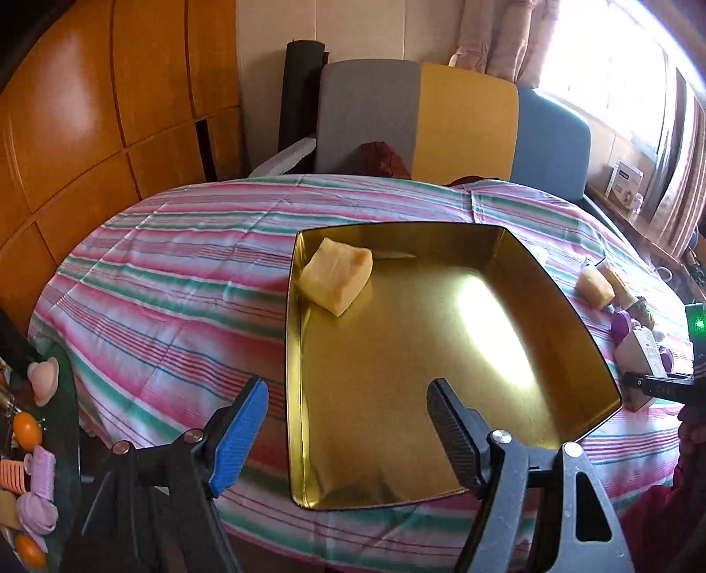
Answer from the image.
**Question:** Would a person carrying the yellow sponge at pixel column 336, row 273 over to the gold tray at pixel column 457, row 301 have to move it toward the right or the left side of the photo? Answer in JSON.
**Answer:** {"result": "right"}

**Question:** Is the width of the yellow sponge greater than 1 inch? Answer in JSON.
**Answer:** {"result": true}

